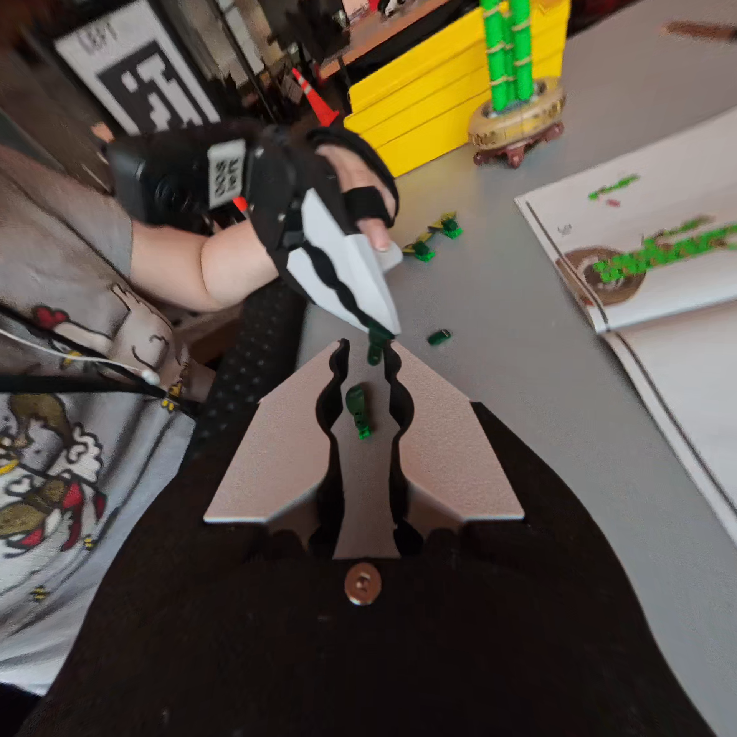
How far off is point (484, 68) from whoever took this picture, in cm?
38.2 cm
Distance, point (613, 227) to point (164, 73), in cm?
83.3 cm
Between point (484, 68) and point (661, 442), what's the distance, in cm?
46.8 cm
camera to point (369, 539) distance pls
Answer in cm.
18.2 cm
distance from point (321, 293) to point (369, 539), in cm?
16.0 cm
Give me the depth of point (661, 442). Answer in cm.
14.9 cm
Please compare point (613, 227) and point (164, 73) and say which is nearer to the camera.
point (613, 227)
